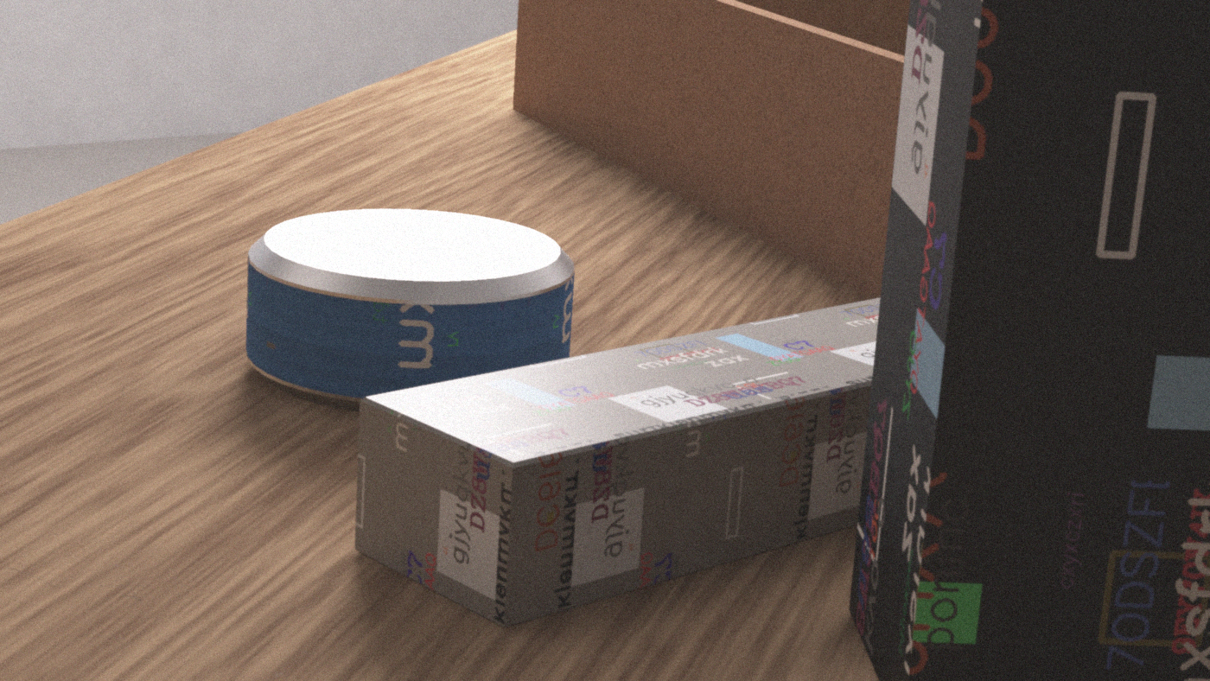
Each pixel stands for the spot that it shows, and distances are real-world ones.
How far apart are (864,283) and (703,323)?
0.070 m

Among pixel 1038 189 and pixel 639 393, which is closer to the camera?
pixel 1038 189

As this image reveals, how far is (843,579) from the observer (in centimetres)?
47.5

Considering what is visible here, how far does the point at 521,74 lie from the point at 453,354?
1.409 ft

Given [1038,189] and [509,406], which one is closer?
[1038,189]

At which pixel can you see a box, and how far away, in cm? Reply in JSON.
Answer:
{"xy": [619, 463], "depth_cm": 44.8}

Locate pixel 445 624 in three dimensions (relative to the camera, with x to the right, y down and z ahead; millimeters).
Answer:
(-31, 55, 439)

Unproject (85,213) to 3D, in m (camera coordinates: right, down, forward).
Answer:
(-0.172, -0.042, 0.746)

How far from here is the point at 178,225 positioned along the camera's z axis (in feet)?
2.422

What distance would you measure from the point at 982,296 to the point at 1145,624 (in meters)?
0.069

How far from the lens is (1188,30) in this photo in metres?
0.369

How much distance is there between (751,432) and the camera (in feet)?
1.551

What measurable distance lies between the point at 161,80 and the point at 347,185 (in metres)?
3.555

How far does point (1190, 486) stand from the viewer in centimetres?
39.2

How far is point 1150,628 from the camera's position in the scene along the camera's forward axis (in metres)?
0.399

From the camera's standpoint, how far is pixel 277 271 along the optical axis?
1.848 feet

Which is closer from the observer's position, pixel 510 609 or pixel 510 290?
pixel 510 609

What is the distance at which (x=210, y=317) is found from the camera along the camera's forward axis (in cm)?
63.6
